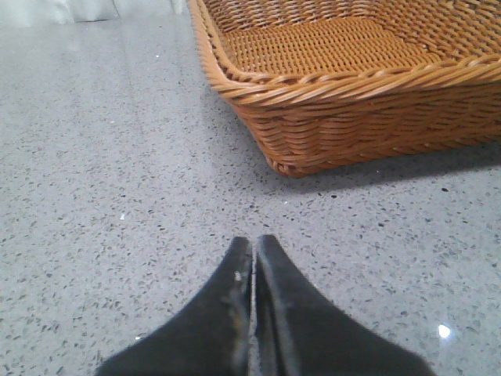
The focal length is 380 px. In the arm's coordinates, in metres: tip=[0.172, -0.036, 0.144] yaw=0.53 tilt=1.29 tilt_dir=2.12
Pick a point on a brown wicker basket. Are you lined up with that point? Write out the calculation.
Brown wicker basket: at (352, 117)
Going straight down, the gripper lands at: (252, 352)
Error right in the image: about 0.049 m
Error up in the image: about 0.090 m
Image right, in the arm's axes = (cos(yaw), sin(yaw)) = (cos(0.53), sin(0.53)) = (0.863, 0.506)
Image up, in the arm's axes = (-sin(yaw), cos(yaw)) = (-0.506, 0.863)
Move = error right * image right + error up * image up = 0.049 * (0.863, 0.506) + 0.090 * (-0.506, 0.863) = (-0.003, 0.102) m
Goal = tip + move = (0.172, -0.036) + (-0.003, 0.102) = (0.169, 0.066) m
Distance to move = sqrt((-0.003)^2 + 0.102^2) = 0.102 m
Lined up (within 0.02 m)? 0.102 >= 0.02, so no
